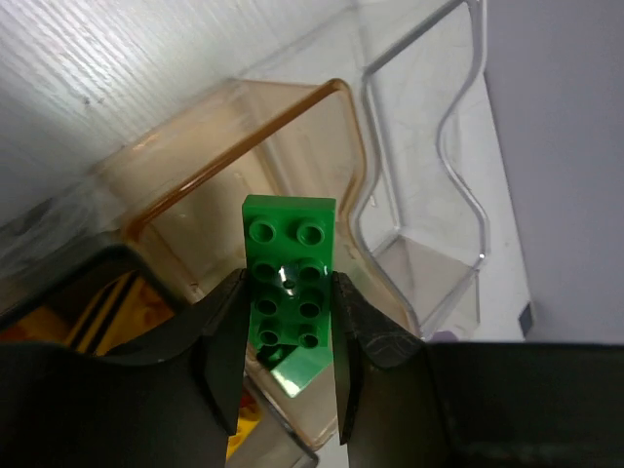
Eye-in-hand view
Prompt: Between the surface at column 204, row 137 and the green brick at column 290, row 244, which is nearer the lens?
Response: the green brick at column 290, row 244

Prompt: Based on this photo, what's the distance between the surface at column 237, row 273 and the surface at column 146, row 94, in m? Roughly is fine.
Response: approx. 0.08 m

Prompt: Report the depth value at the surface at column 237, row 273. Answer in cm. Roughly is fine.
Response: approx. 14 cm

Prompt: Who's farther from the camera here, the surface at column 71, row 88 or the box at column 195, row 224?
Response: the box at column 195, row 224

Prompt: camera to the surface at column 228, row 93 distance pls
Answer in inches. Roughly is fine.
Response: approx. 6 in

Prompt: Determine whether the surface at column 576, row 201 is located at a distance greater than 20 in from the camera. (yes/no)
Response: no

